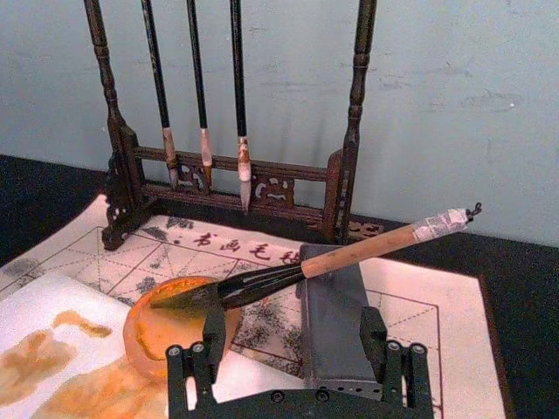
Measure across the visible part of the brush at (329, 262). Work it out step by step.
Actual span ≈ 22.7 cm
Endpoints: (177, 308), (473, 219)
Apparent span = √((473 - 177)² + (308 - 219)²) = 309 px
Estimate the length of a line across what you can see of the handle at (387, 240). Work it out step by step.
Actual span ≈ 11.3 cm
Endpoints: (301, 268), (467, 216)
Apparent span = √((467 - 301)² + (268 - 216)²) = 174 px
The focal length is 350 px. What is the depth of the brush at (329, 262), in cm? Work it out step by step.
Depth = focal length · actual span / apparent span = 350 · 22.7 / 309 = 25.7 cm
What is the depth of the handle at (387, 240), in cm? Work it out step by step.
Depth = focal length · actual span / apparent span = 350 · 11.3 / 174 = 22.7 cm
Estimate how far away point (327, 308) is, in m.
0.236
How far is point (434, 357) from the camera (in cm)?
26.9
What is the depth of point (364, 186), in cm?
44.5
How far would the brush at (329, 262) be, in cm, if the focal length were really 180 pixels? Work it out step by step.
Depth = focal length · actual span / apparent span = 180 · 22.7 / 309 = 13.2 cm
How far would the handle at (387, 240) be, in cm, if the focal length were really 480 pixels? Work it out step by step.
Depth = focal length · actual span / apparent span = 480 · 11.3 / 174 = 31.2 cm
